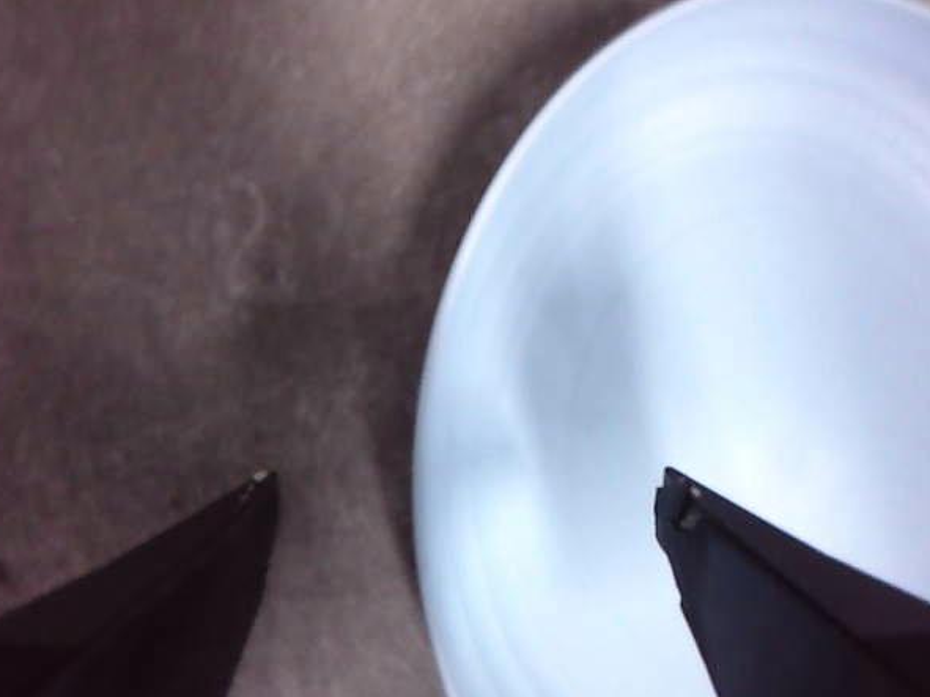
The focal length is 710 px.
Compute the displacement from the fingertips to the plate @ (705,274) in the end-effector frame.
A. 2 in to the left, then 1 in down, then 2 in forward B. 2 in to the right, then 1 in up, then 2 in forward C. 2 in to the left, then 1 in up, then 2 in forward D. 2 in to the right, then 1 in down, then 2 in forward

B. 2 in to the right, then 1 in up, then 2 in forward

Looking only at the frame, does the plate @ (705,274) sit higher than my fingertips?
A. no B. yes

B. yes

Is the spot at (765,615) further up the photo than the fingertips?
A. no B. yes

A. no

